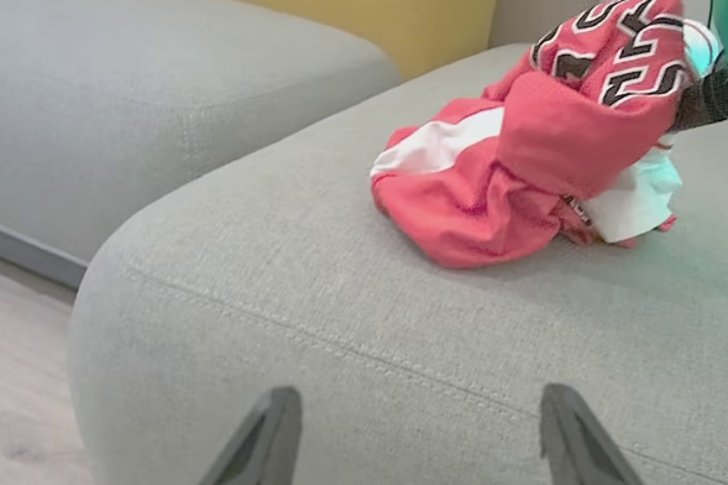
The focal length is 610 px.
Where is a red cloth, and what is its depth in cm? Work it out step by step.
Location: (475, 191)
Opposite edges: (412, 239), (686, 62)
Size in pixels = sqrt((686 - 412)^2 + (239 - 62)^2) = 326 px
Actual size: about 18.2 cm
Distance from the camera = focal length * actual size / size in pixels = 610 * 18.2 / 326 = 34.1 cm
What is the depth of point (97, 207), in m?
0.706
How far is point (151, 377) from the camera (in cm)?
39.3
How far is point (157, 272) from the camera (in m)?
0.394
